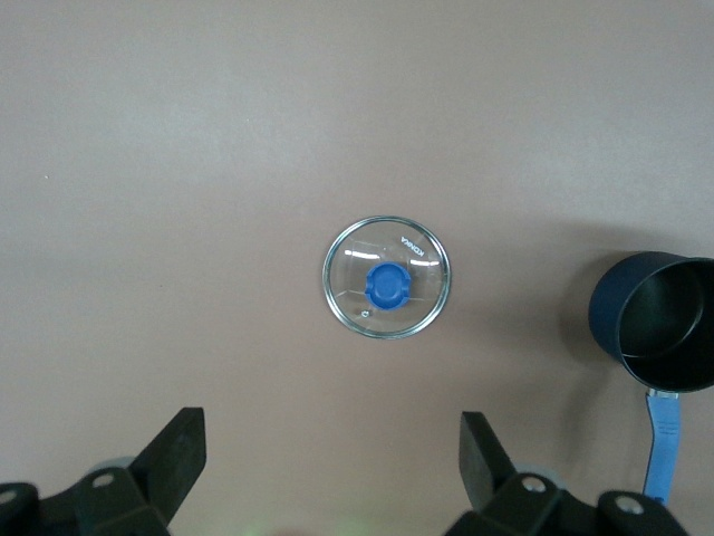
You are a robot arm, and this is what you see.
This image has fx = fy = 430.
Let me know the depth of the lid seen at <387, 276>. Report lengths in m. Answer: 0.533 metres
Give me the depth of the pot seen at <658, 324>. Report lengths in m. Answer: 0.579 metres
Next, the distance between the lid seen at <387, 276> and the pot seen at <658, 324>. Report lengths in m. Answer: 0.378 metres
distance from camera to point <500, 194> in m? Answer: 0.571 metres
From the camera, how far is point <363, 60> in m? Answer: 0.541 metres
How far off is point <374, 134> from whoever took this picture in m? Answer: 0.559 metres
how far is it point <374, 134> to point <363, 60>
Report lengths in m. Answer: 0.091 metres
